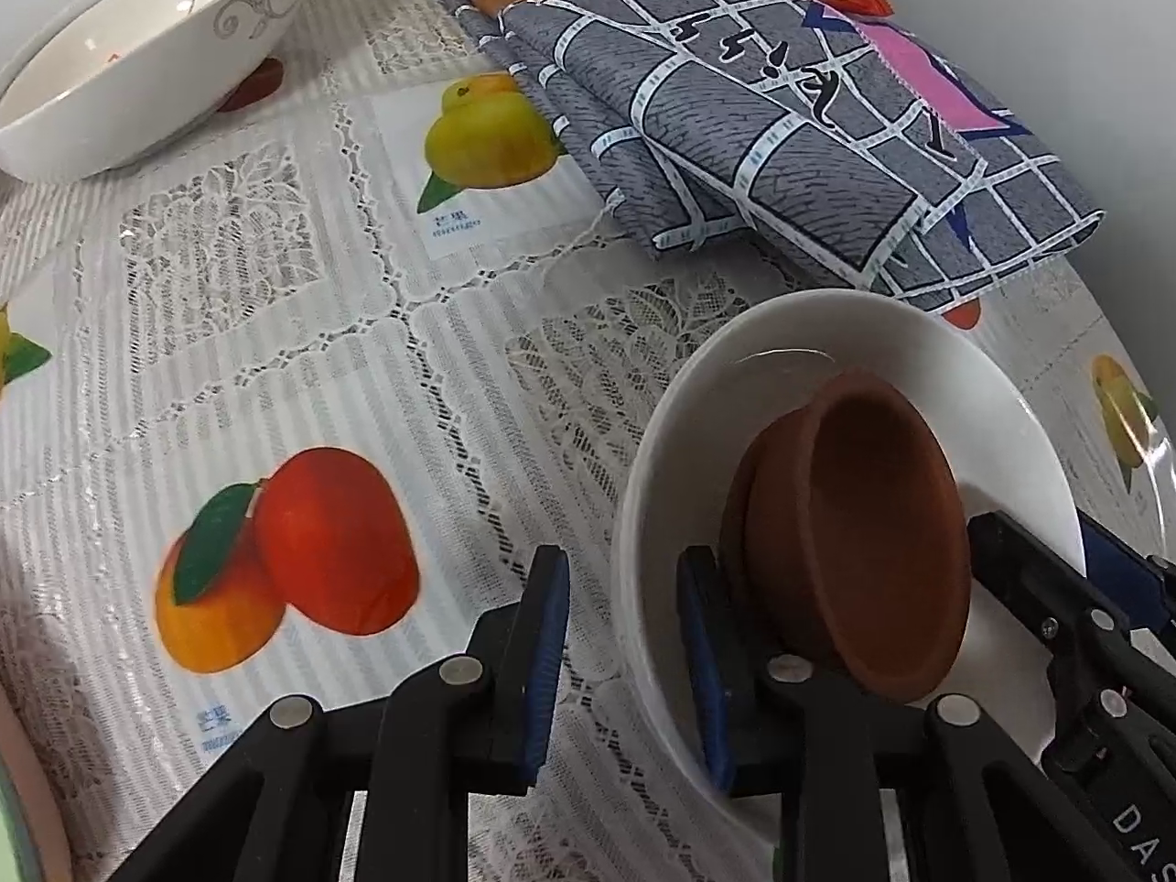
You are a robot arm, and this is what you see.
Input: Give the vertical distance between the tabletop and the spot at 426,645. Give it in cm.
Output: 0.0
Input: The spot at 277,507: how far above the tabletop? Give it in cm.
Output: 0.0
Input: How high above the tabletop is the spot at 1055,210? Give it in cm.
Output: 3.9
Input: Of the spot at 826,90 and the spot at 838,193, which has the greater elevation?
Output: spot at 838,193
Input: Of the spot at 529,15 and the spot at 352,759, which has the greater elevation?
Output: spot at 352,759
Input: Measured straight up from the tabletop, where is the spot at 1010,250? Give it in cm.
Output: 2.2
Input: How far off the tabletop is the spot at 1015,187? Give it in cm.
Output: 3.2
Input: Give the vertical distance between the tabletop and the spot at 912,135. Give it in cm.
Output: 2.8
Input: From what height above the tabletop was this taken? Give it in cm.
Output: 14.4
